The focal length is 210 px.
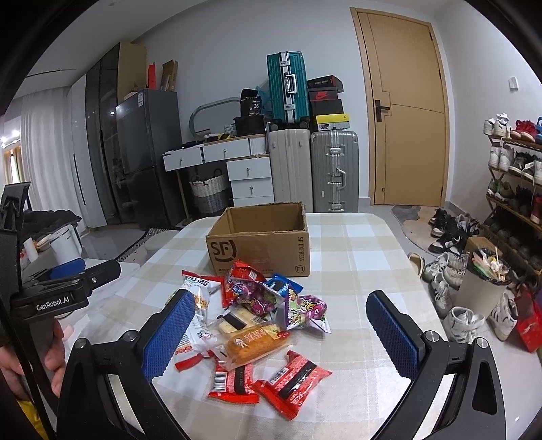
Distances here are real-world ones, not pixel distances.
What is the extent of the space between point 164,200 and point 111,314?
5.389 ft

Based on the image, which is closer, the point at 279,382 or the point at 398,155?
the point at 279,382

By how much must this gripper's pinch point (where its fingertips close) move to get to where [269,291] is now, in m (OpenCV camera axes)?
(-0.017, 0.046, 0.163)

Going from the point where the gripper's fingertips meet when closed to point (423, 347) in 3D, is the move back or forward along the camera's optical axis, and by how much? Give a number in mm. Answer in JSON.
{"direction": "back", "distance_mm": 73}

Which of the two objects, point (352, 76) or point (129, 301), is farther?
point (352, 76)

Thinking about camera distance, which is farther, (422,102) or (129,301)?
(422,102)

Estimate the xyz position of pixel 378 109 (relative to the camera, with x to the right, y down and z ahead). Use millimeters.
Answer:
(906, -1162, 1530)

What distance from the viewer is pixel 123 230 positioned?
2.019m

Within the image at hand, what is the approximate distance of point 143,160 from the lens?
155.5cm

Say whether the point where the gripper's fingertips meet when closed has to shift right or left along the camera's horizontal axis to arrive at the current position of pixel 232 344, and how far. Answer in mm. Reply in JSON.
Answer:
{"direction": "left", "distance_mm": 58}

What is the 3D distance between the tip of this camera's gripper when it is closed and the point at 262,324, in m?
0.166

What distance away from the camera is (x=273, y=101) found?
4.286 ft

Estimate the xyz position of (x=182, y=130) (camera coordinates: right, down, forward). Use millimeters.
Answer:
(-1045, -1097, 1825)

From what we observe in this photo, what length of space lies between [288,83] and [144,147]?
1365 mm

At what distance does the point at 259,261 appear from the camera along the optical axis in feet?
1.305

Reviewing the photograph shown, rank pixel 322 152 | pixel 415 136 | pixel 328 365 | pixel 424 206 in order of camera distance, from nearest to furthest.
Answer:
pixel 328 365 → pixel 322 152 → pixel 415 136 → pixel 424 206

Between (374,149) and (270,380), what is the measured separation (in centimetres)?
201.3

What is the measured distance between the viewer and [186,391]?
0.196 meters

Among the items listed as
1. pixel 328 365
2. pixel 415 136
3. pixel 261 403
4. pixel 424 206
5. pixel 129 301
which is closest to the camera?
pixel 261 403

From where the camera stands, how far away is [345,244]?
0.501m

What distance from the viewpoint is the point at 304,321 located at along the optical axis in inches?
10.32

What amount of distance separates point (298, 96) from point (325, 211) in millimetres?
895

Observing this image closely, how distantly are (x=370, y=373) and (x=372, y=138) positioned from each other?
1961mm

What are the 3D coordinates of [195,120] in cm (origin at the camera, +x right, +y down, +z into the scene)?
(-86.2, -115.7, 175.9)

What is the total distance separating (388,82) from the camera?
1376mm

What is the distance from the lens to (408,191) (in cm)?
182.7

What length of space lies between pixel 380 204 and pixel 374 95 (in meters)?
1.098
